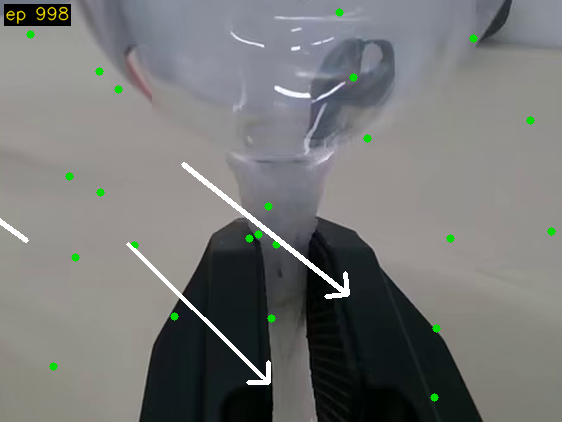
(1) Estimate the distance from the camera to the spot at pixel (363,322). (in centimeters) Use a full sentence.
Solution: The spot at pixel (363,322) appears at a camera distance of 6.7 cm.
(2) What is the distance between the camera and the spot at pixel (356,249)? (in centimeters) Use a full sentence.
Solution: The spot at pixel (356,249) has a depth from the camera of 8.0 cm.
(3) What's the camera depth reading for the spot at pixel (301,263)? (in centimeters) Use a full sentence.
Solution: Looking through the camera, the spot at pixel (301,263) is about 8.7 cm away.
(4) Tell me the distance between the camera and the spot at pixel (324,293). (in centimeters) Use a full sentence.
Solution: Judging by eye, the spot at pixel (324,293) is 7.6 cm from the camera.
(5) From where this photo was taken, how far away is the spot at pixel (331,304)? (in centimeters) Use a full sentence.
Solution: The spot at pixel (331,304) sits 7.2 cm from the camera.
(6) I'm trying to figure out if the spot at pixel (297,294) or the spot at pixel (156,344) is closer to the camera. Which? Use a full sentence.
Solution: Looking at the spot at pixel (297,294) and the spot at pixel (156,344), what sits nearer the lens is the spot at pixel (156,344).
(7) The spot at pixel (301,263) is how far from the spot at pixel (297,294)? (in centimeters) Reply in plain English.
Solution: Straight-line distance, the spot at pixel (297,294) to the spot at pixel (301,263): 0.6 cm.
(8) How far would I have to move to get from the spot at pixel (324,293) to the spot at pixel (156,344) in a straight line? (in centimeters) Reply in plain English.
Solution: Straight-line distance, the spot at pixel (324,293) to the spot at pixel (156,344): 2.6 cm.
